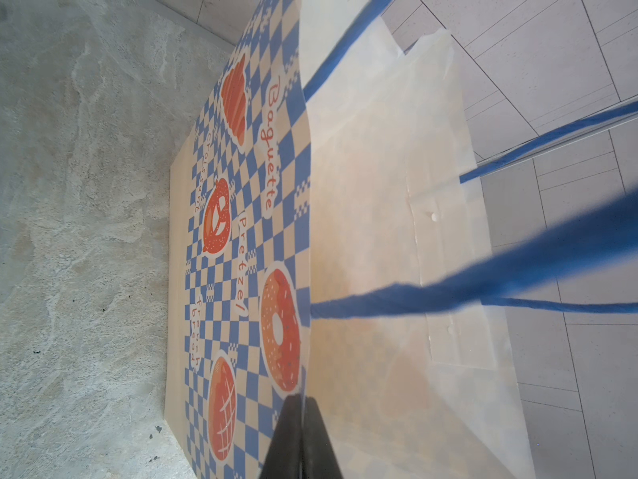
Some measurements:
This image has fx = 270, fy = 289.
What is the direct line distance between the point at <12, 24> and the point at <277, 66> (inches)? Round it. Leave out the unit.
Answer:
14
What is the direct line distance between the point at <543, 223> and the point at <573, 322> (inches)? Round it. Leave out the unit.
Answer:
9
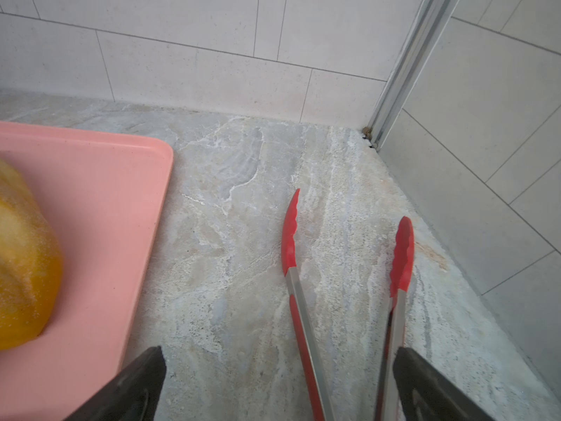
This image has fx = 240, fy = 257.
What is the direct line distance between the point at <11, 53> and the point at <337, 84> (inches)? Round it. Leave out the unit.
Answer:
18
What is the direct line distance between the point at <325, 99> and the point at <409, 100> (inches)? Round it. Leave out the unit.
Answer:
5
